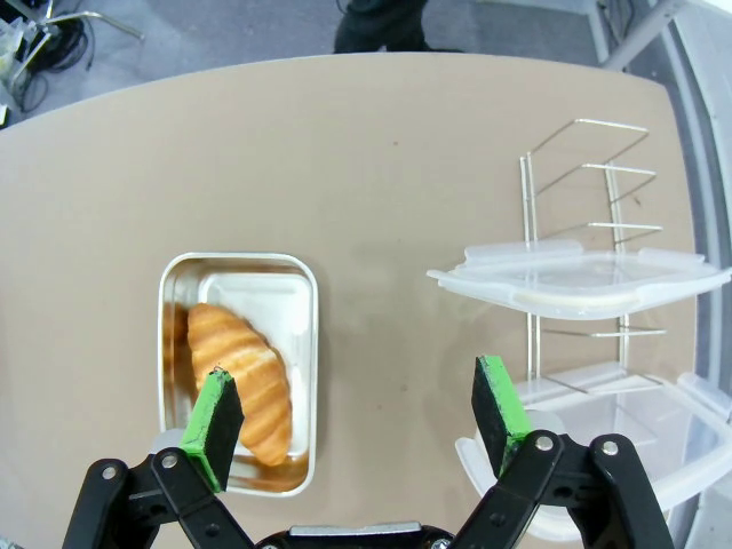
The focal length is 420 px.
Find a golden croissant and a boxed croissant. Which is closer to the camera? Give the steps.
Golden croissant: at (222, 340), depth ≈ 31.5 cm
Boxed croissant: at (237, 313), depth ≈ 34.9 cm
Compare the depths: 31.5 < 34.9
Closer: golden croissant
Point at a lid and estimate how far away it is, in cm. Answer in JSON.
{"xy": [567, 291], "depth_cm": 17.4}
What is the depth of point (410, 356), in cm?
34.2
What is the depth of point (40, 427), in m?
0.36
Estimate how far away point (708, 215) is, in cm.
116.7
